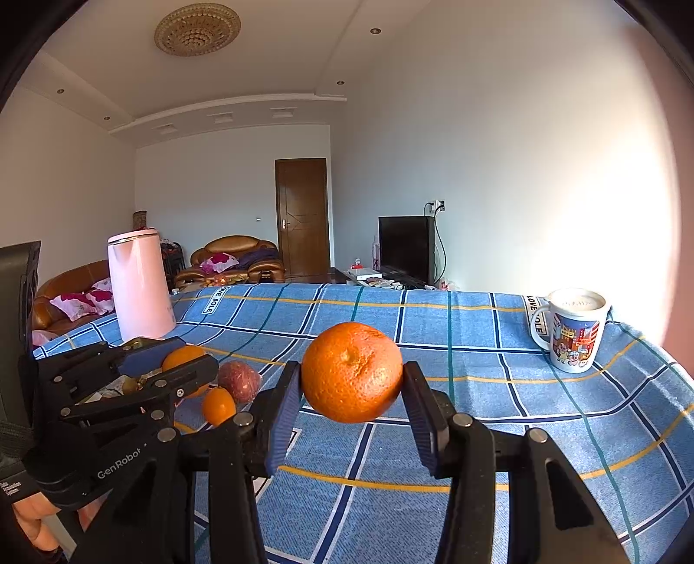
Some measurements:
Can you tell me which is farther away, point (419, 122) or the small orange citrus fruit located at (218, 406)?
point (419, 122)

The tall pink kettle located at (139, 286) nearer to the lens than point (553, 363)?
Nope

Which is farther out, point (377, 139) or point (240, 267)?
point (240, 267)

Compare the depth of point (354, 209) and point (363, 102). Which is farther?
point (354, 209)

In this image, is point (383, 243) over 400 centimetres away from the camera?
Nope

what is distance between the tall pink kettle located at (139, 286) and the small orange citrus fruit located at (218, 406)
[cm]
35

